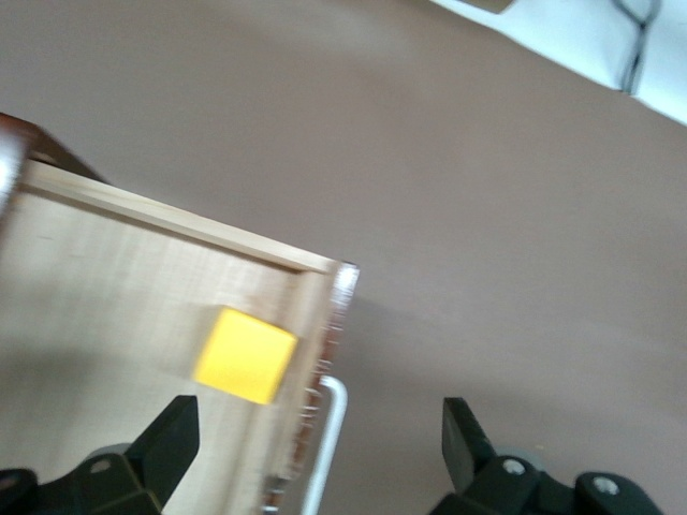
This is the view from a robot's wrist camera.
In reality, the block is 0.05 meters wide.
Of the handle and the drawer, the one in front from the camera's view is the drawer.
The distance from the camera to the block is 0.26 meters.
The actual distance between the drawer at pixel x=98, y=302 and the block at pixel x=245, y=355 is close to 0.11 meters.
